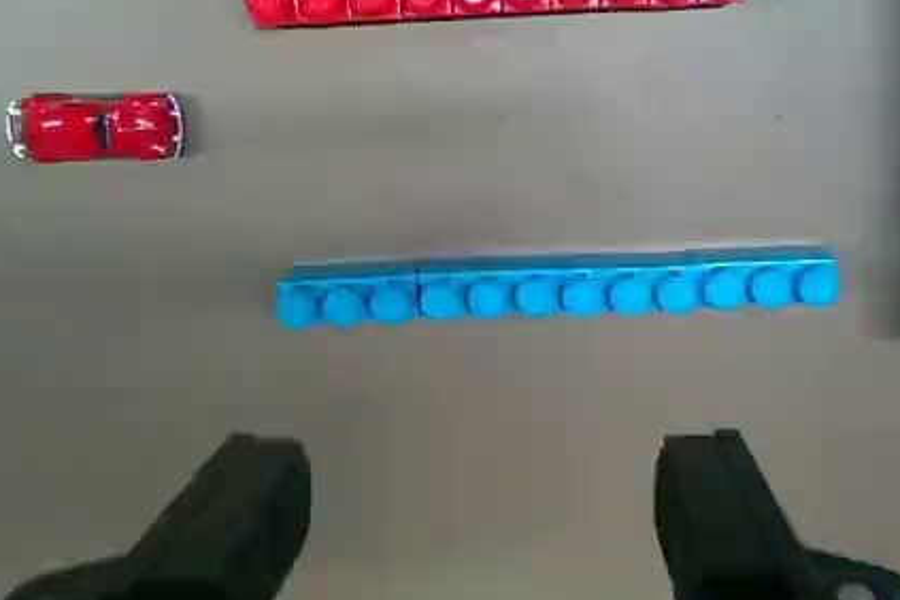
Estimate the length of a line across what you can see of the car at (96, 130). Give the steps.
Real span ≈ 4.3 cm
Edges: (96, 95), (97, 161)
Span in pixels = √((97 - 96)² + (161 - 95)²) = 66 px
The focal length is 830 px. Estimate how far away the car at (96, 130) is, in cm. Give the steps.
Distance from the camera = focal length × real span / span in pixels = 830 × 4.3 / 66 = 54.1 cm
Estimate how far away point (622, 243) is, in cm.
59.0
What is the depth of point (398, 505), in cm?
62.7
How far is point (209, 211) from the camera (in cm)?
58.0
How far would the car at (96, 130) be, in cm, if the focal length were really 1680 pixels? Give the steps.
Distance from the camera = focal length × real span / span in pixels = 1680 × 4.3 / 66 = 109.5 cm
